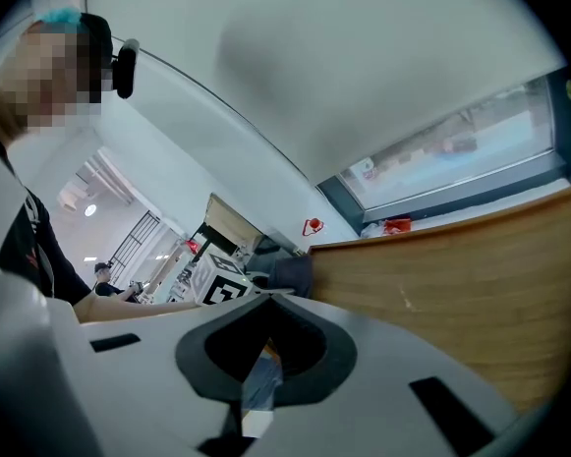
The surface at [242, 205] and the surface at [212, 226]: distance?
22.5 cm
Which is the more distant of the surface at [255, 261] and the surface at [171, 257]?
The surface at [171, 257]
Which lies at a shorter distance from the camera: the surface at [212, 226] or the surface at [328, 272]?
The surface at [328, 272]
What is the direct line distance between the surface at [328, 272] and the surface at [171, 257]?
690.5 cm
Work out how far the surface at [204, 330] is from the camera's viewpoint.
5.5 cm
